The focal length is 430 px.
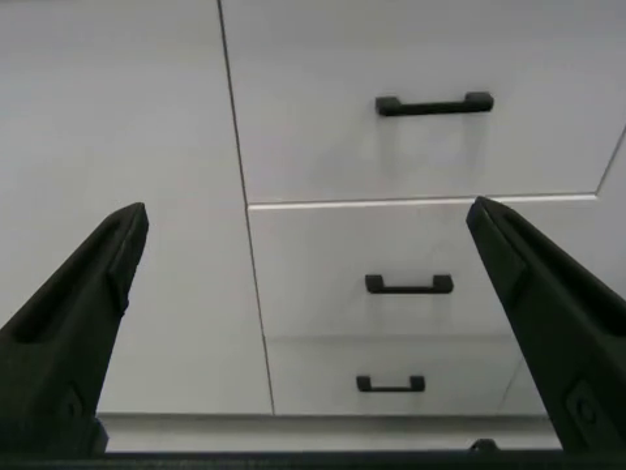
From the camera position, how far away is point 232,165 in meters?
0.43

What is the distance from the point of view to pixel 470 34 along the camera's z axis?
372 millimetres

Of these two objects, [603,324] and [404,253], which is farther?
[404,253]

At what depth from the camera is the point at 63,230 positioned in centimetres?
46.1

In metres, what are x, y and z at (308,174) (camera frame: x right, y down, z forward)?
(-0.006, -0.062, 0.438)

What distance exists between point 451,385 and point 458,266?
237 millimetres

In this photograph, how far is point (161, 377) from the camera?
61.0 centimetres

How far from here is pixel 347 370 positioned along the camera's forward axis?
620 millimetres

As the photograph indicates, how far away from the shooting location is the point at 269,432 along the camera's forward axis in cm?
73.3

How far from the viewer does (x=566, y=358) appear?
96 millimetres

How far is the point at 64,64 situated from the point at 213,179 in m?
0.17

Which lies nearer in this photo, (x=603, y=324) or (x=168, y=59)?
(x=603, y=324)

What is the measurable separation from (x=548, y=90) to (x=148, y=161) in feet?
1.26

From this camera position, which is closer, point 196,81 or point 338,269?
point 196,81

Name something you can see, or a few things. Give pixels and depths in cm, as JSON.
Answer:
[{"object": "white drawers", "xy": [412, 157], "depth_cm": 43.5}]

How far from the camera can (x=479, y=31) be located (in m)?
0.37

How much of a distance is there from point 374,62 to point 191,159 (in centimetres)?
19.6

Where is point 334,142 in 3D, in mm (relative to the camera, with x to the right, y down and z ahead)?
(19, -89, 421)
